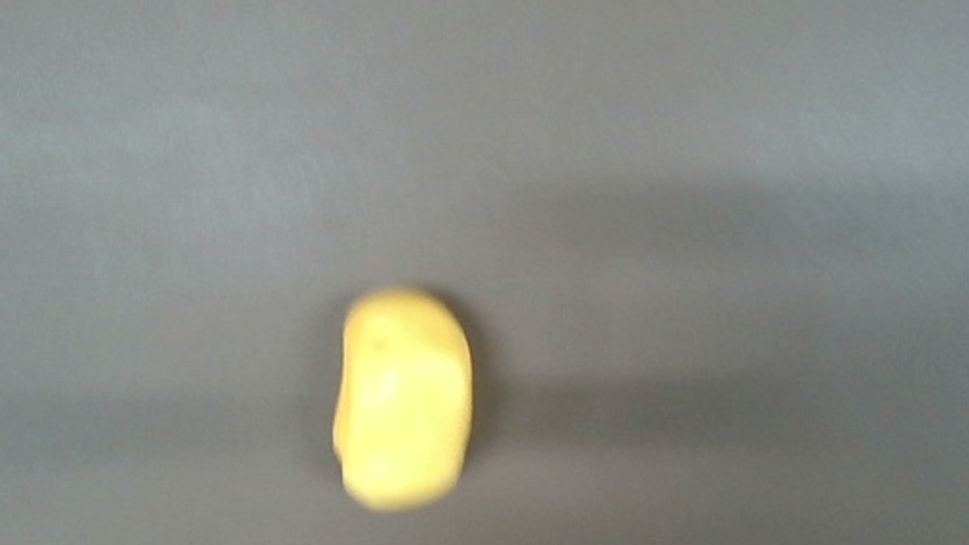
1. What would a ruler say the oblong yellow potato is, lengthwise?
0.090 meters end to end.
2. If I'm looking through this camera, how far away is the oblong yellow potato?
I'd estimate 0.290 meters.
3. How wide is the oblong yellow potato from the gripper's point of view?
I'd put it at 0.052 meters.
